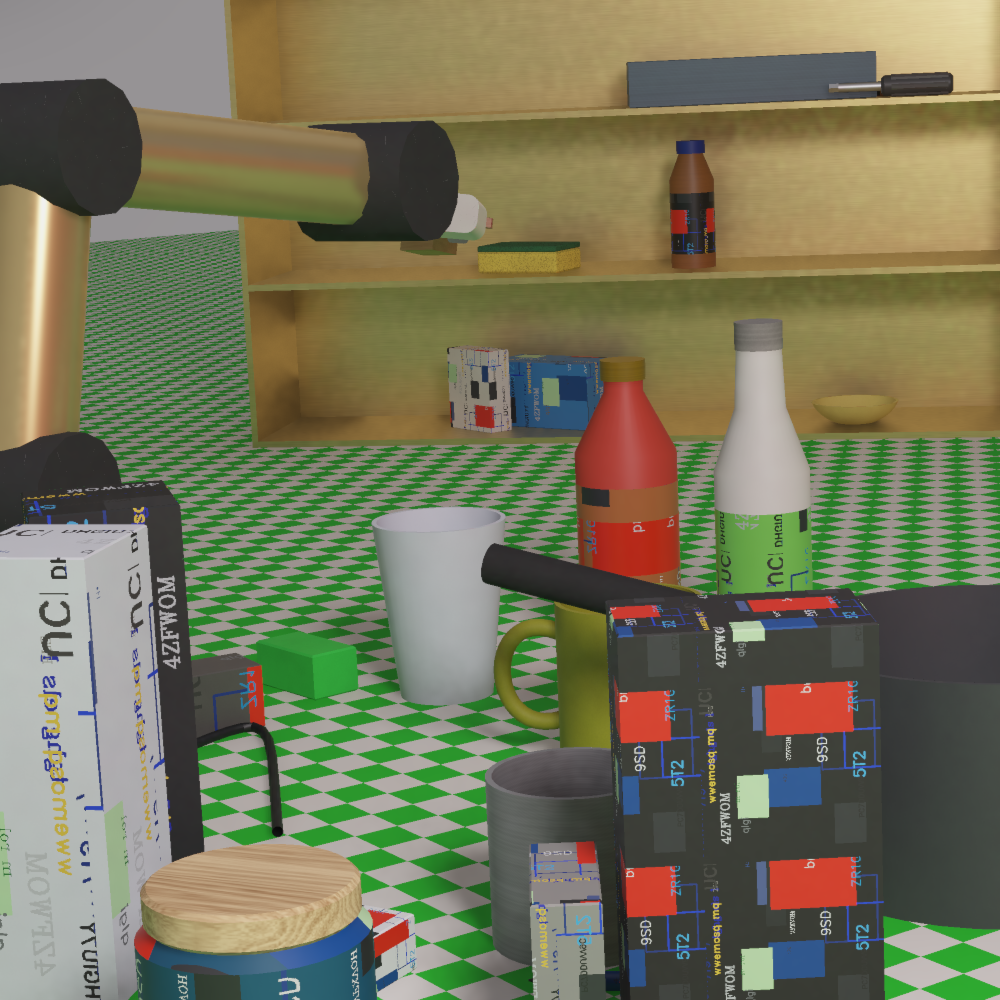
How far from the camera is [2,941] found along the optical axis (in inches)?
40.17

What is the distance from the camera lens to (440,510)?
4.999 feet

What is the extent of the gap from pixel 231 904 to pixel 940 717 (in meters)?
0.363

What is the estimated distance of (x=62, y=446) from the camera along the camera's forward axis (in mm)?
1460

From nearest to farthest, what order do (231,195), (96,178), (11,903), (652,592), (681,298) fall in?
(11,903)
(652,592)
(96,178)
(231,195)
(681,298)

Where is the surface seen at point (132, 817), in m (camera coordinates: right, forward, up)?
(-0.161, 1.028, -0.139)

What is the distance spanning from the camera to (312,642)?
1530 millimetres

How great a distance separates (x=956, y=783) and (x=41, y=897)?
1.332 ft

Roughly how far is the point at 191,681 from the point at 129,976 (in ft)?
0.491

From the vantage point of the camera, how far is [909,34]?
2499 mm

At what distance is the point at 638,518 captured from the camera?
5.010ft

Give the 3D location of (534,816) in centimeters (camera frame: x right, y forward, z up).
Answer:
(1.5, 102.7, -13.8)

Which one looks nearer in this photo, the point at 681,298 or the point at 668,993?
the point at 668,993

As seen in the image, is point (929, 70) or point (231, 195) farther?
point (929, 70)

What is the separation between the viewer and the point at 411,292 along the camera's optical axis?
2652 mm

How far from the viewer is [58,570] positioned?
3.219ft
